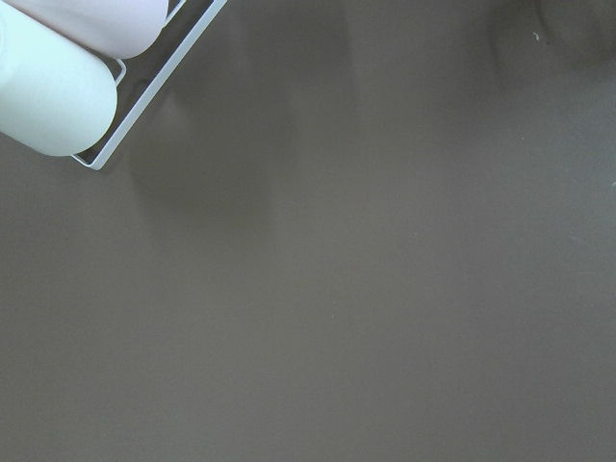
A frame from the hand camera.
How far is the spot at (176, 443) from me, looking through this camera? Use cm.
36.3
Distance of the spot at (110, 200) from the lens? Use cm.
37.7
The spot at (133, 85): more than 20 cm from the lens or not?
yes
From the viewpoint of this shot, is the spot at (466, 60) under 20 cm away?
no
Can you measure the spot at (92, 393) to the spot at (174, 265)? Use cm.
12.5
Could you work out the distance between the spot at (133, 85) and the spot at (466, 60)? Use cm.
27.9
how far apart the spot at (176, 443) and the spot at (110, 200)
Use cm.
20.7
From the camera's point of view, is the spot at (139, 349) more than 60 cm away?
no
